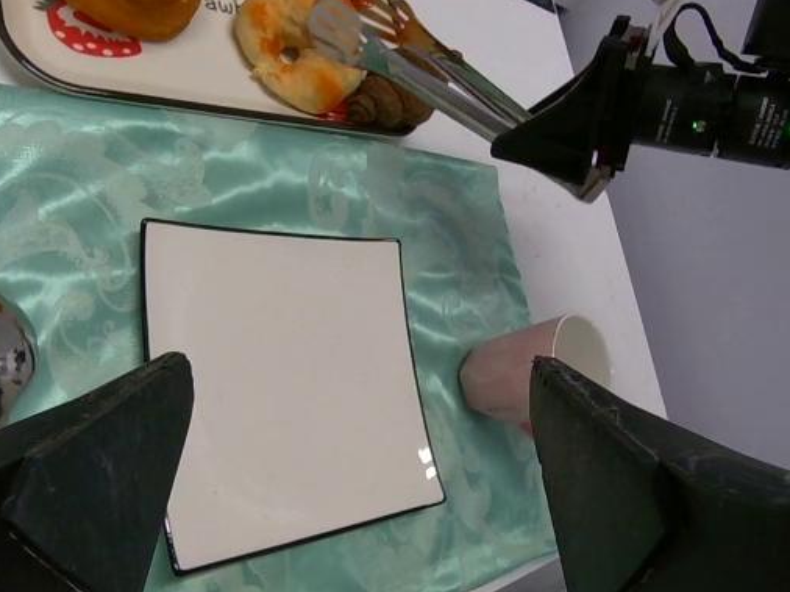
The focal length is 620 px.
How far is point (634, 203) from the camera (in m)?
0.854
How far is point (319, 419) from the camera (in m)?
0.436
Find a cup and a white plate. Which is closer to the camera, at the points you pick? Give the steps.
Cup: at (497, 366), depth ~ 51.1 cm
White plate: at (306, 444), depth ~ 42.4 cm
Depths: 42.4 < 51.1
Closer to the camera: white plate
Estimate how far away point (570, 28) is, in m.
0.911
